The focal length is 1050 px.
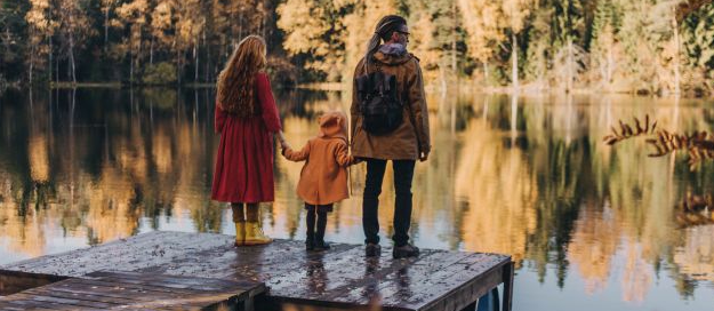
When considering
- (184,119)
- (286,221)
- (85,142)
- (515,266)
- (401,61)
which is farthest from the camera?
(184,119)

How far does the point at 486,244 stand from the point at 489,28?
4189 cm

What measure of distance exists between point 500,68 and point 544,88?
11.4ft

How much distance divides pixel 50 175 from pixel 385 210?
6.92 m

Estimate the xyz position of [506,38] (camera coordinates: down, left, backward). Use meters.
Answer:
(-6.08, -7.76, -54.10)

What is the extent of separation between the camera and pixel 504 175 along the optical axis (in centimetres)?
1909

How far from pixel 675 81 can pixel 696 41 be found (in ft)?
7.46

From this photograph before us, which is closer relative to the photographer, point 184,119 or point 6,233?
point 6,233

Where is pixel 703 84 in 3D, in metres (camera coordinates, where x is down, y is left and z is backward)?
(-3.70, -17.98, -53.67)

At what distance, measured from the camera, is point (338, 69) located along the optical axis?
69.2 metres

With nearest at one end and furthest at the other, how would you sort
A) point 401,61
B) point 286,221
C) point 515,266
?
point 401,61 → point 515,266 → point 286,221

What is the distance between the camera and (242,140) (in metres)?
8.11

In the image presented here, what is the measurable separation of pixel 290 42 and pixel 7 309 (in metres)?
63.0

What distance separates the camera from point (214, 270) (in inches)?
283

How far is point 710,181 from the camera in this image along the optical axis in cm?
1907

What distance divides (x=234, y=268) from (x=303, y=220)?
653 cm

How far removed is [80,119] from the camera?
109ft

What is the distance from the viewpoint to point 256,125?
8145 mm

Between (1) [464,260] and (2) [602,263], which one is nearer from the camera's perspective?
(1) [464,260]

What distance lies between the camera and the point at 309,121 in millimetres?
32740

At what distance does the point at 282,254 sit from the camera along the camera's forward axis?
7.79 meters

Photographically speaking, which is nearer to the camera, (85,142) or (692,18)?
(85,142)

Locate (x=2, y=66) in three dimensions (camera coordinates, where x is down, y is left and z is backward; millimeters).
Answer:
(-5028, 20018, -60576)
